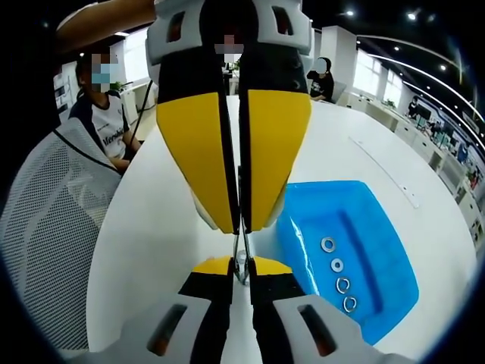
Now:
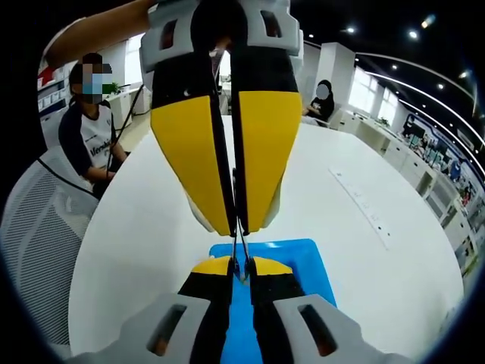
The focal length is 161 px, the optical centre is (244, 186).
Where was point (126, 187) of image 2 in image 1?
[154, 158]
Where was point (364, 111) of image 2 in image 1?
[369, 93]
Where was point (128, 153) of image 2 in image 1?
[141, 142]
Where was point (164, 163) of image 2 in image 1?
hidden
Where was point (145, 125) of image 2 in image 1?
[153, 118]
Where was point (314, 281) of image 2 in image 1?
[372, 221]
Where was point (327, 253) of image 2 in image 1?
hidden
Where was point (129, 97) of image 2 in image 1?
[132, 94]
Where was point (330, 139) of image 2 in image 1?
[345, 115]
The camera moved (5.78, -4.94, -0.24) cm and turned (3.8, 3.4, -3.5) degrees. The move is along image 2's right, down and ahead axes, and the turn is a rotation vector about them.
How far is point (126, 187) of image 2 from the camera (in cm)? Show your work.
In image 1: (154, 158)
Lens distortion: too large to triangulate
Depth ≈ 27.0 cm
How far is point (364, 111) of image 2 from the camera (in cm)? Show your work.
In image 1: (369, 93)
Lens distortion: too large to triangulate
Depth ≈ 345.8 cm
